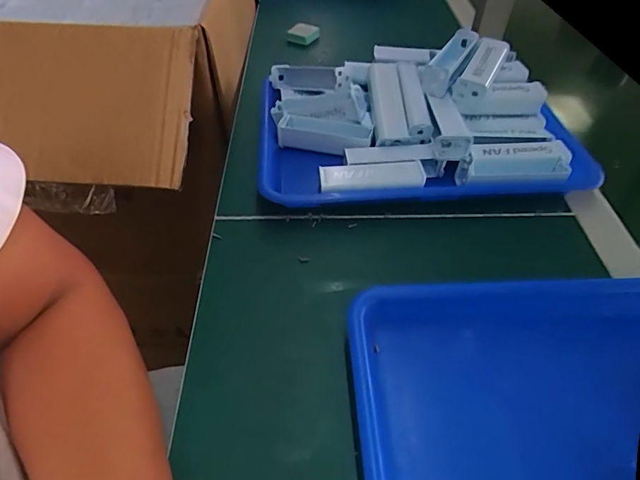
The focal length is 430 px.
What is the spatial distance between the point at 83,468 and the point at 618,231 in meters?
0.52

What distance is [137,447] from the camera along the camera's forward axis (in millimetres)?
238

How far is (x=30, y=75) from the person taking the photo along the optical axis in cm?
43.3

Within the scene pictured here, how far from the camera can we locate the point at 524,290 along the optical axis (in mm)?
324

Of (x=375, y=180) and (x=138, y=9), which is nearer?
(x=375, y=180)

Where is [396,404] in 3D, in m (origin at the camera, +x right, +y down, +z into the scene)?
(0.053, 0.113, 0.295)

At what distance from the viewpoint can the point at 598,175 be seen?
416 millimetres

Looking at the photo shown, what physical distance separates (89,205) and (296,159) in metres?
0.22

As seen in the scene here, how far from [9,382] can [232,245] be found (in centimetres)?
19.3

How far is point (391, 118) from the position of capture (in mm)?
482

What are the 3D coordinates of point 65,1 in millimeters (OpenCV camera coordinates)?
(-386, -362, 652)

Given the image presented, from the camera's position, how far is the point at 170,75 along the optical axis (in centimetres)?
43.1

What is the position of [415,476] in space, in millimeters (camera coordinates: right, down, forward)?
(60, 148, 270)

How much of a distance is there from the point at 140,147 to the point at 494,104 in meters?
0.37

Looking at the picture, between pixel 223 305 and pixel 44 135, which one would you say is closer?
pixel 223 305

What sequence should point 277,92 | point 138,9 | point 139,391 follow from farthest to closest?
point 138,9
point 277,92
point 139,391

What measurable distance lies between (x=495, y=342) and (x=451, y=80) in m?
0.28

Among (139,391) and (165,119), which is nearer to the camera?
(139,391)

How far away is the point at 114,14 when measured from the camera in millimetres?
654

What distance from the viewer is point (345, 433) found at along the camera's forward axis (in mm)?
279

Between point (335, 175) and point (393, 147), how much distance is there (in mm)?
73

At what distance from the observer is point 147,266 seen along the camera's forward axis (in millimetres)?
701

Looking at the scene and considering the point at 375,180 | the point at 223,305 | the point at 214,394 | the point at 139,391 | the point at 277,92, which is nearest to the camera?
the point at 139,391
